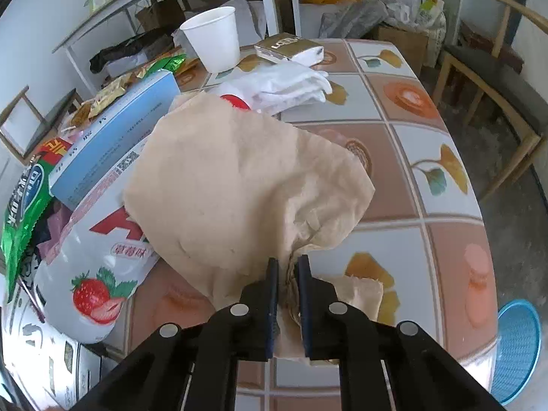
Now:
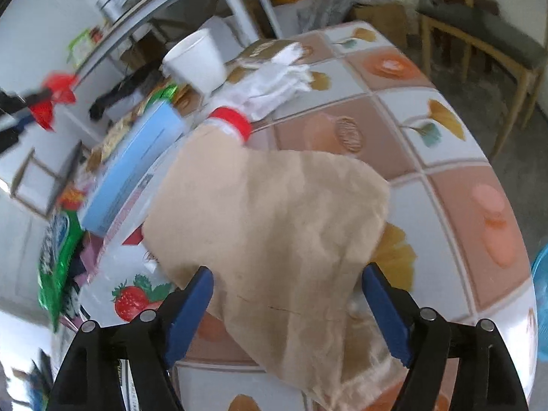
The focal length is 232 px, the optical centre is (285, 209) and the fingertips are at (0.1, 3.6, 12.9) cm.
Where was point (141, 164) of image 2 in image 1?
[128, 137]
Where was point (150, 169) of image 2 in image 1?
[137, 147]
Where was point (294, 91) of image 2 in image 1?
[309, 97]
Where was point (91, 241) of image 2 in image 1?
[62, 208]
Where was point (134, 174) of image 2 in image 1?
[119, 146]
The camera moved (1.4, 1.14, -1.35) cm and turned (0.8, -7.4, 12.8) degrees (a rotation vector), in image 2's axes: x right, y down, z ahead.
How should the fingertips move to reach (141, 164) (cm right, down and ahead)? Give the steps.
Same point in image 1: (128, 137)
Lens distortion: too large to triangulate
Depth ≈ 16.5 cm
Right of the camera ≈ -12.1 cm
Down from the camera ≈ -3.8 cm
Offset = (right, down, depth) - fingertips = (-12.1, -3.8, 16.5) - (0.1, 3.6, 12.9) = (-12.2, -7.4, 3.6) cm
If I closed now, would that point be between the fingertips? no
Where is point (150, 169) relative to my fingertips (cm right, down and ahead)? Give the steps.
Same point in image 1: (137, 147)
Lens distortion: too large to triangulate
Depth ≈ 14.1 cm
Right of the camera ≈ -9.4 cm
Down from the camera ≈ -2.8 cm
Offset = (right, down, depth) - fingertips = (-9.4, -2.8, 14.1) - (0.1, 3.6, 12.9) = (-9.5, -6.4, 1.2) cm
If I closed now, would that point be between the fingertips? no
